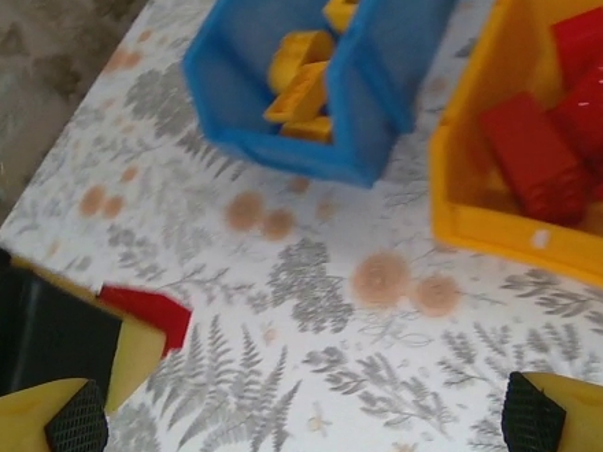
Would the fingertips end up short of the yellow bricks @ column 300, row 82 if the gripper moved forward exactly 20 cm? -> yep
Looking at this image, is the gripper to the left of the yellow bin @ column 540, row 245? -> yep
Please say whether the blue bin @ column 267, row 19 appears left or right of the yellow bin @ column 540, row 245 in the photo. -> left
Is the red bricks @ column 568, row 129 located left or right of the gripper in the camera view? -> right
If the robot picked up the yellow bin @ column 540, row 245 and set it down at the blue bin @ column 267, row 19, would the object move farther from the camera or closer to the camera? -> farther
right or left: where does the yellow bin @ column 540, row 245 have to go to get to the yellow bricks @ column 300, row 82? -> left
